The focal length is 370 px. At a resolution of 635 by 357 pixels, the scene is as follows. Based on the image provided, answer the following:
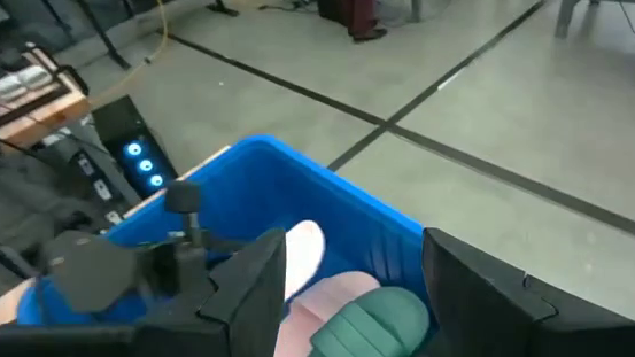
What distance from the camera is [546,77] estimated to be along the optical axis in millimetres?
2325

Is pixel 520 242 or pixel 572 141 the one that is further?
pixel 572 141

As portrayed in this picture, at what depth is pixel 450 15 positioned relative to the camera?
3.21 metres

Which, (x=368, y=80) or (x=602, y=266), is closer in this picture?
(x=602, y=266)

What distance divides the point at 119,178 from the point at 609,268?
6.930ft

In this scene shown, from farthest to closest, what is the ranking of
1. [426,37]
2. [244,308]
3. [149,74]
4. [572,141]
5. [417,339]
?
[149,74] > [426,37] > [572,141] > [417,339] > [244,308]

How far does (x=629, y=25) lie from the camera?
2539 mm

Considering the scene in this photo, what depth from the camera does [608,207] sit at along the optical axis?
1589 millimetres

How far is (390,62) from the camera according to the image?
9.376 ft

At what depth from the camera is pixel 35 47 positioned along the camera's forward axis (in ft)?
6.20

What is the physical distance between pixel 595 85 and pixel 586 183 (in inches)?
33.76

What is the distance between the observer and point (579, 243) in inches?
58.75

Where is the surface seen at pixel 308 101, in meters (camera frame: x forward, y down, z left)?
(2.732, -0.561, 0.065)

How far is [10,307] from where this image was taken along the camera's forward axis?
0.76 metres

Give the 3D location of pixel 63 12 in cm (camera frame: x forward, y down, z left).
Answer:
(401.4, -177.0, 269.5)

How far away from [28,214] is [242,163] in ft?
1.13

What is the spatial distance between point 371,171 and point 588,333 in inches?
80.37

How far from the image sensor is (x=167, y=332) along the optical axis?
1.48 inches

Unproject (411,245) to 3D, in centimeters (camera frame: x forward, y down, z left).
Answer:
(46.1, 8.2, -11.7)

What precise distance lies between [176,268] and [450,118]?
214.1cm

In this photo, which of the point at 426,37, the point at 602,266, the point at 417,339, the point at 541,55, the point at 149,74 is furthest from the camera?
the point at 149,74

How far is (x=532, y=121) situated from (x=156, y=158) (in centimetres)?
213.8
